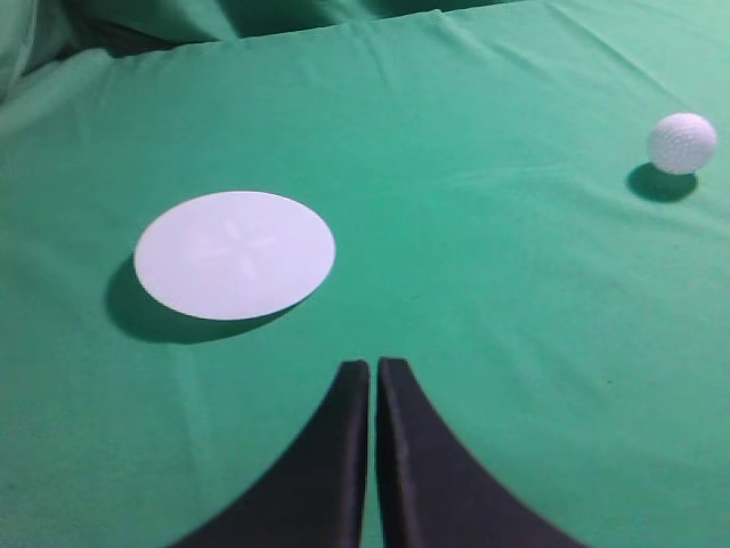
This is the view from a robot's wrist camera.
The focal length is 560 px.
### Turned upside down by a half turn, would the image show the round white plate @ (229,256) in its right half?
Yes

### Quick one, camera's view: which side of the ball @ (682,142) is closer to the gripper, left or right?
Left

